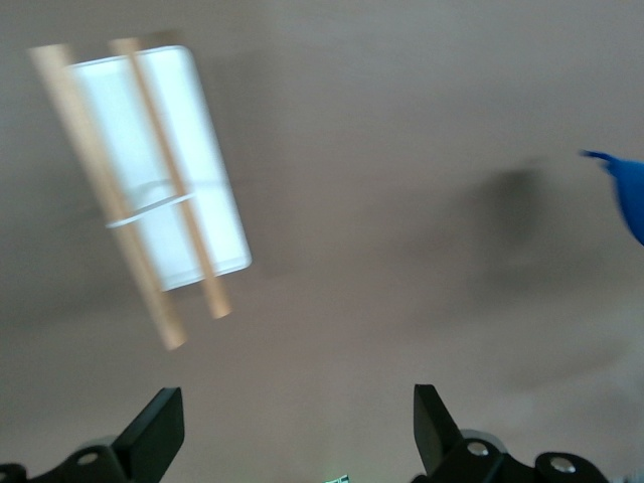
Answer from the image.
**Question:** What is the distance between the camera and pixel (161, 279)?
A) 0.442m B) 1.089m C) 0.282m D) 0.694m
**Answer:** A

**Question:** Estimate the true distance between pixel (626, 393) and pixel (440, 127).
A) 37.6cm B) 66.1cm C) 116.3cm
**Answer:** B

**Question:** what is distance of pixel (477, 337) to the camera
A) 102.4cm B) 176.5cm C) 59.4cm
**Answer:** C

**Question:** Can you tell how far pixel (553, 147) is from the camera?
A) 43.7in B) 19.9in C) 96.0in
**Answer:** B

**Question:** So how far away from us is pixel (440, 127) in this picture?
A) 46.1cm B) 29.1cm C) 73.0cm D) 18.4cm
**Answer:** A

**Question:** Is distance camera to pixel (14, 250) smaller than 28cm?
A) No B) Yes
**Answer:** A

